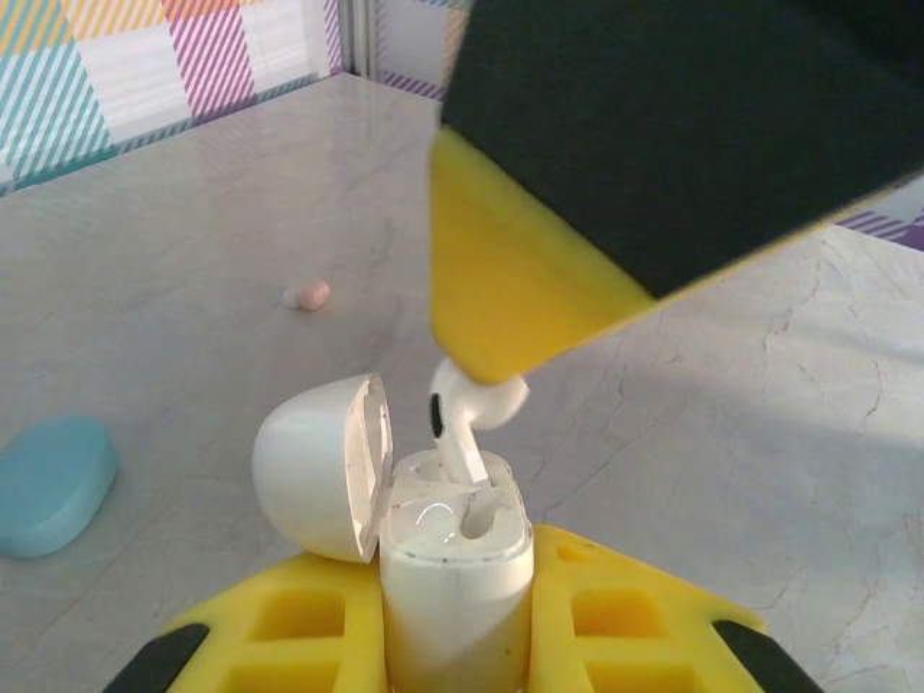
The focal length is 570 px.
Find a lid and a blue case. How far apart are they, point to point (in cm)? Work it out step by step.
Lid: at (325, 462), depth ~ 6.7 cm
Blue case: at (51, 484), depth ~ 22.6 cm
Difference across the image ~ 15.2 cm
Depth difference = 22.6 - 6.7 = 15.9 cm
Total distance = sqrt(difference across the image**2 + depth difference**2) = sqrt(15.2**2 + 15.9**2) = 22.0 cm
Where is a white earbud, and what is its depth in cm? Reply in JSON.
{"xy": [469, 419], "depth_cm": 9.5}
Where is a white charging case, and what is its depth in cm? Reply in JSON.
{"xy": [455, 556], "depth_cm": 6.5}
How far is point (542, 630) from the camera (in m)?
0.06
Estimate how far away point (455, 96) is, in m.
0.07
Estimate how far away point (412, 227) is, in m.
0.43
